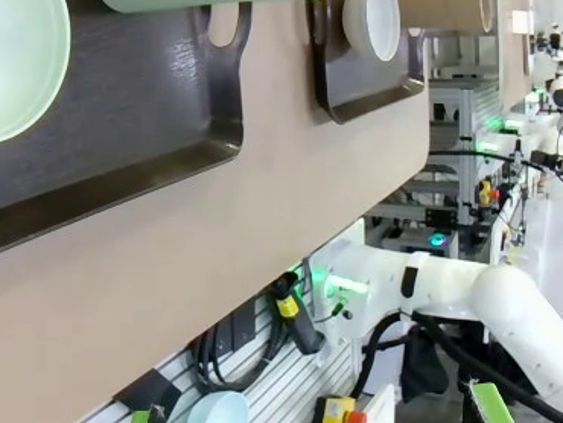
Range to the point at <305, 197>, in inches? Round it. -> 26 in
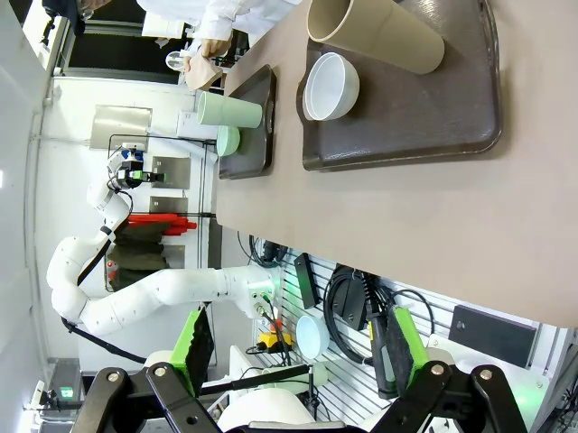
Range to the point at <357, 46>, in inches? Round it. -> 12 in
